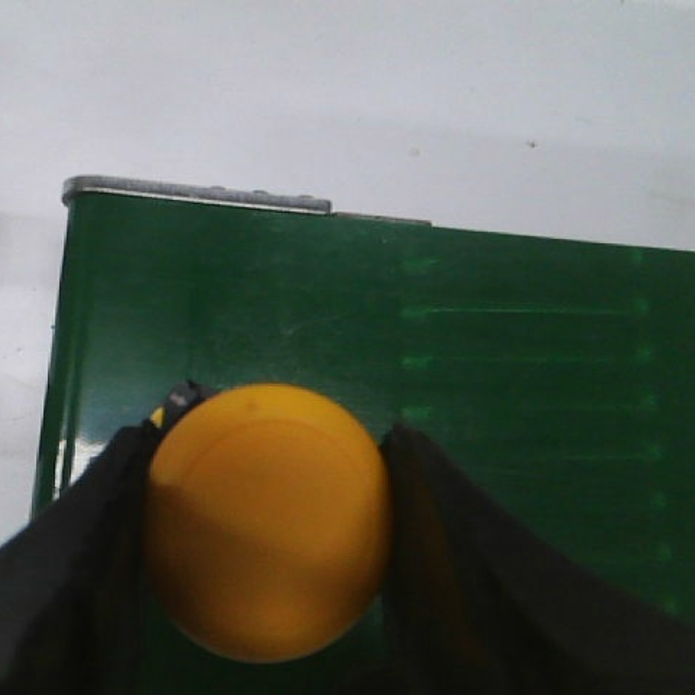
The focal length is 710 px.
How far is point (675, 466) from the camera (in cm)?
21.6
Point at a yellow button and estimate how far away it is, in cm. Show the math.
Position in the image: (270, 495)
Edges: (267, 385), (267, 662)
Span in the image = 662 - 385 = 277 px
Physical span ≈ 4.2 cm
Depth = focal length × physical span / span in the image = 710 × 4.2 / 277 = 10.8 cm
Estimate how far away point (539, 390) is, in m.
0.21
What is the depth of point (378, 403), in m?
0.21
